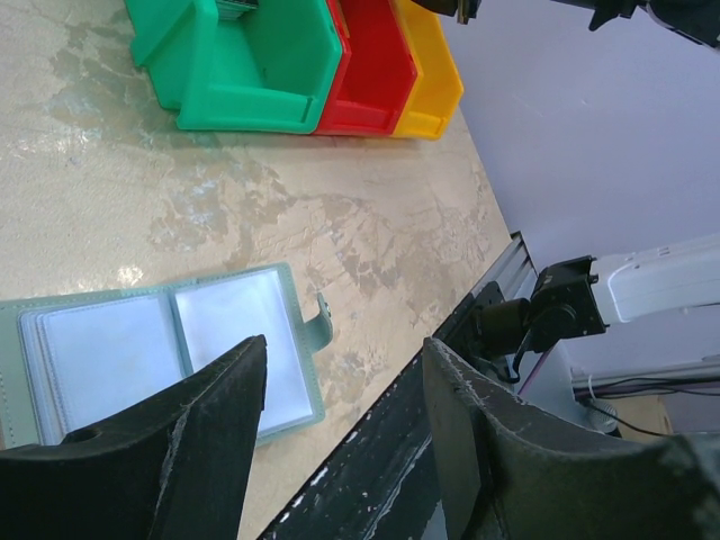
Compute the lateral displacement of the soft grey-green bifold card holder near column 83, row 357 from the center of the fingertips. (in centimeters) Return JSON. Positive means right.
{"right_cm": -12.3}

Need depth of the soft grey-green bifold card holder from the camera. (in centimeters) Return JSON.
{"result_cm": 20.0}

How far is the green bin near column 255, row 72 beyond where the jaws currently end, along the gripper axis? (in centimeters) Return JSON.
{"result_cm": 28.0}

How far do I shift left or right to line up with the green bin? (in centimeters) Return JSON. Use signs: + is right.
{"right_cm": -8.1}

